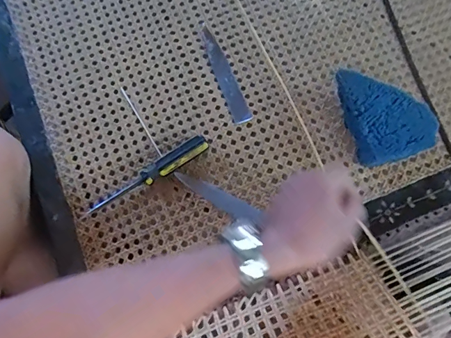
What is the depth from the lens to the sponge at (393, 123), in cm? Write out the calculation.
Edges: (343, 119), (437, 119)
True span across the view: about 10.8 cm
Span in the image = 437 - 343 = 94 px
Focal length: about 390 px
Distance from the camera = focal length * true span / span in the image = 390 * 10.8 / 94 = 44.8 cm
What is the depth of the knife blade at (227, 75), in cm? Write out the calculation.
Edges: (202, 23), (245, 122)
True span across the view: about 13.8 cm
Span in the image = sqrt((245 - 202)^2 + (122 - 23)^2) = 108 px
Distance from the camera = focal length * true span / span in the image = 390 * 13.8 / 108 = 49.8 cm
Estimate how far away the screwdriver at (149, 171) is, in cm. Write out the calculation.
Edges: (90, 213), (205, 138)
True span across the view: about 16.0 cm
Span in the image = sqrt((205 - 90)^2 + (213 - 138)^2) = 137 px
Distance from the camera = focal length * true span / span in the image = 390 * 16.0 / 137 = 45.5 cm
